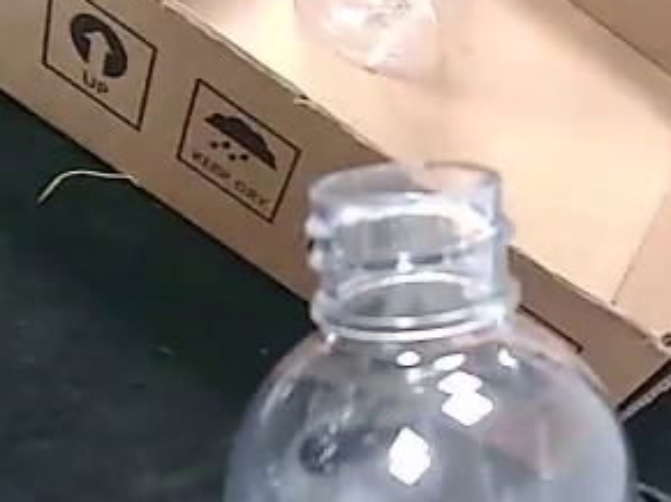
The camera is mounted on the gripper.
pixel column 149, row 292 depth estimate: 21.0 cm
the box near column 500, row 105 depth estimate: 26.7 cm
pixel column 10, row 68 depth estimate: 21.6 cm
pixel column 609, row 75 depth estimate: 28.8 cm
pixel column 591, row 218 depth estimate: 25.6 cm
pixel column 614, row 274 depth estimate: 24.7 cm
